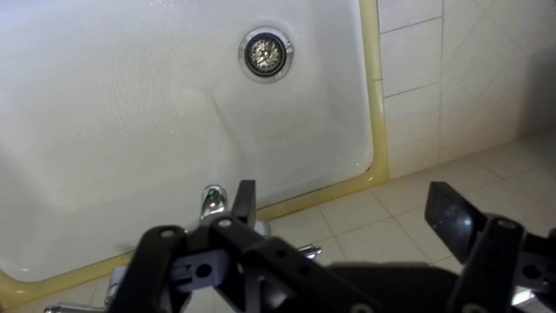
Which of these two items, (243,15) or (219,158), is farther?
(219,158)

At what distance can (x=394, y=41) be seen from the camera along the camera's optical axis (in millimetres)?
524

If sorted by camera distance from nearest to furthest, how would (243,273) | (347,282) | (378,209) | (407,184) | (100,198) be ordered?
(347,282), (243,273), (378,209), (407,184), (100,198)

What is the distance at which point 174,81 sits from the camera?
638 millimetres

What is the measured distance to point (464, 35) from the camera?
544 millimetres

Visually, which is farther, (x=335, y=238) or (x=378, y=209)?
(x=378, y=209)

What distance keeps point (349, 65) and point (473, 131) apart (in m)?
0.293

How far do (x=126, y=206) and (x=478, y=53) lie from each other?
746mm

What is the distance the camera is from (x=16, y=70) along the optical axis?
0.567 meters

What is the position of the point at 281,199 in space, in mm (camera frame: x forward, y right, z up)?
(638, 2, -84)

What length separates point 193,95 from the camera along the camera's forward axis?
66.0 centimetres

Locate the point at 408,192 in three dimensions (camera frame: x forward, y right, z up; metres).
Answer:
(0.609, 0.245, -0.066)

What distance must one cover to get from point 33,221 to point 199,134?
14.45 inches

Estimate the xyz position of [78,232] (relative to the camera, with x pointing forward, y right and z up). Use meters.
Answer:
(0.642, -0.406, -0.151)

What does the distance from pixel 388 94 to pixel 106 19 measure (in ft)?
1.695

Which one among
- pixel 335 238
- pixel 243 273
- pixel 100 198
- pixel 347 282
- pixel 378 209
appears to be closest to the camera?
pixel 347 282

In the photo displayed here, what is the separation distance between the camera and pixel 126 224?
2.082 ft

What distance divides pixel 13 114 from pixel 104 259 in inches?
12.58

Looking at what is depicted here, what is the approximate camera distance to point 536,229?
492 mm

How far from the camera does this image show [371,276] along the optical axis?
0.091 metres

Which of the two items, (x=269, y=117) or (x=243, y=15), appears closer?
(x=243, y=15)

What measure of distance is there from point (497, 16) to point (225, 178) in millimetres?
587

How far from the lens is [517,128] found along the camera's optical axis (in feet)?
2.183
